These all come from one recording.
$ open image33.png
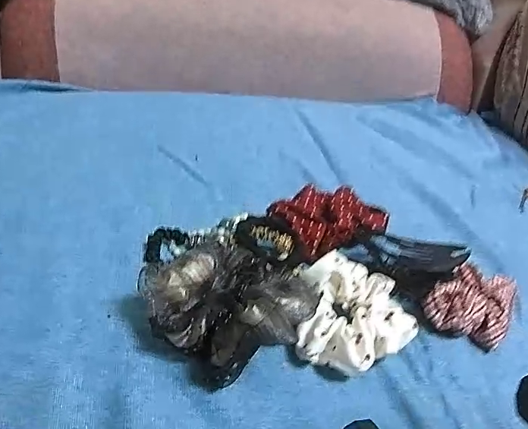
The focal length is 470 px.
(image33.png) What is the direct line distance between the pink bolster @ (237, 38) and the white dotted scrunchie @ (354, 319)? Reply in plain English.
The white dotted scrunchie @ (354, 319) lies at a distance from the pink bolster @ (237, 38) of about 503 millimetres.
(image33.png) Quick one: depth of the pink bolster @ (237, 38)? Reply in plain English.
Looking through the camera, the pink bolster @ (237, 38) is about 663 millimetres away.
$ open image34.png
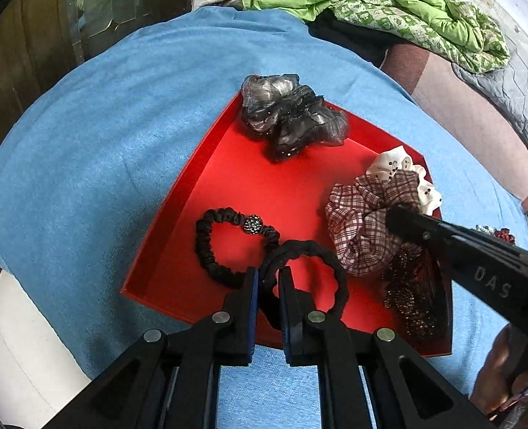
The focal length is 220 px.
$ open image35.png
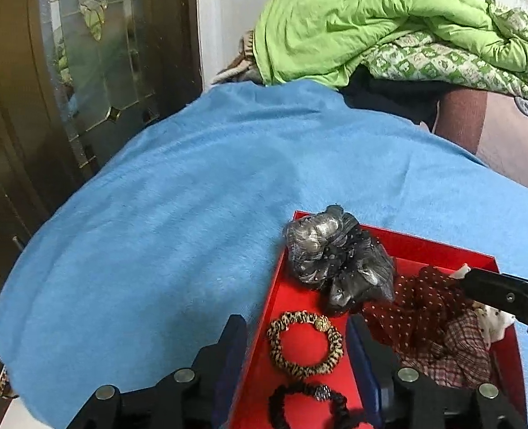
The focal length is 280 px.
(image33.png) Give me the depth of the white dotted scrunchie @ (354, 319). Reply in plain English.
The camera is separated from the white dotted scrunchie @ (354, 319) by 293 millimetres.
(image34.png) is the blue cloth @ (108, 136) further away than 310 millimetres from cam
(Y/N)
N
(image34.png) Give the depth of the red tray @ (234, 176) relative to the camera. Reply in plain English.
The red tray @ (234, 176) appears at a camera distance of 178 millimetres.
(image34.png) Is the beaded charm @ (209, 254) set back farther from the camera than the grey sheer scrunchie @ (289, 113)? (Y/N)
N
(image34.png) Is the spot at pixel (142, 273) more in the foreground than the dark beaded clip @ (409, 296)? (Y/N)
Y
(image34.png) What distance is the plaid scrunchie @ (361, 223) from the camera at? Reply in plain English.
The plaid scrunchie @ (361, 223) sits 143 millimetres from the camera.
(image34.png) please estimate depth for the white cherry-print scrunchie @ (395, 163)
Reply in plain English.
The white cherry-print scrunchie @ (395, 163) has a depth from the camera of 191 millimetres.
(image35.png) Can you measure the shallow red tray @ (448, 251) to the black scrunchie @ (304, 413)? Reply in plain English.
As the crow flies, the shallow red tray @ (448, 251) to the black scrunchie @ (304, 413) is 215 millimetres.
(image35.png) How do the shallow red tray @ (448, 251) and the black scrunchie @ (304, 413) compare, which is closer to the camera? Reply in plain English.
When the shallow red tray @ (448, 251) and the black scrunchie @ (304, 413) are compared by distance to the camera, the closer is the black scrunchie.
